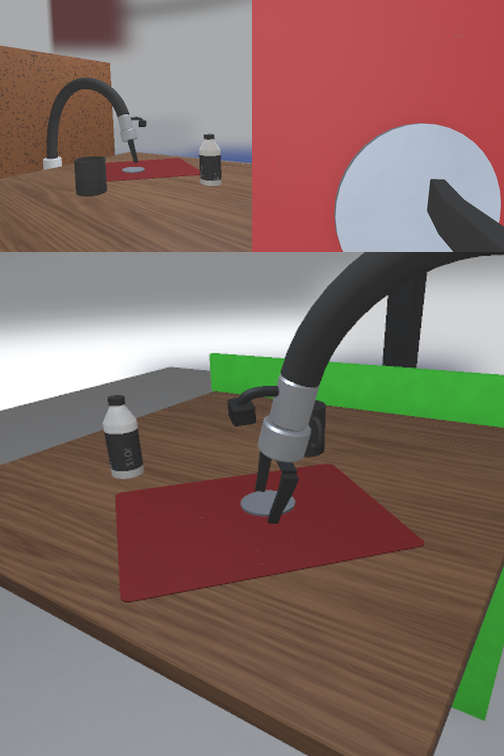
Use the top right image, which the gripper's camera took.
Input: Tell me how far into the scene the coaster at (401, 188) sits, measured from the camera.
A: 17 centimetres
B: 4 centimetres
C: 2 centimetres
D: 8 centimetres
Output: A
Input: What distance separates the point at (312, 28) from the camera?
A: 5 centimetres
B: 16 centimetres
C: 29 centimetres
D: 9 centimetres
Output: B
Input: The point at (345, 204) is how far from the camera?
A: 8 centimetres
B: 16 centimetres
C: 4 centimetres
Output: B
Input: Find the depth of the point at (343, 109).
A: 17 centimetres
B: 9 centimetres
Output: A
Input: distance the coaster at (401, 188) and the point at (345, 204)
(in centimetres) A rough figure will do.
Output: 3 centimetres.
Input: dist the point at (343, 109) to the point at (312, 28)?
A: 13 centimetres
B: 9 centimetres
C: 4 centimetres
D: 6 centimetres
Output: C
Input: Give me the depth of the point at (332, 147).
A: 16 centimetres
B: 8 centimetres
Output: A
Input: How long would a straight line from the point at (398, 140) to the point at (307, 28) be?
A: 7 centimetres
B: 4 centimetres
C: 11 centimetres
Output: A
